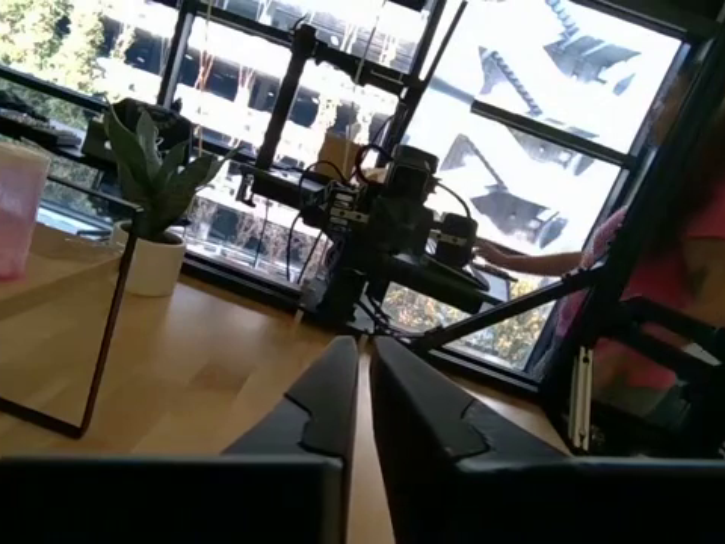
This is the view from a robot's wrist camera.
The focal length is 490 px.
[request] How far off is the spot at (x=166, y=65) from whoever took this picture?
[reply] approximately 2976 millimeters
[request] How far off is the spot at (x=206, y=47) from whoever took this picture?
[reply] approximately 2947 millimeters
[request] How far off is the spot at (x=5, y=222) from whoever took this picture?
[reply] approximately 217 millimeters
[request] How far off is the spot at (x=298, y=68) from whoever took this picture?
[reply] approximately 1265 millimeters
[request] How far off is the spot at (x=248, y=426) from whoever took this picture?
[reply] approximately 435 millimeters
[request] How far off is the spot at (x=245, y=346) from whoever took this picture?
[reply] approximately 592 millimeters
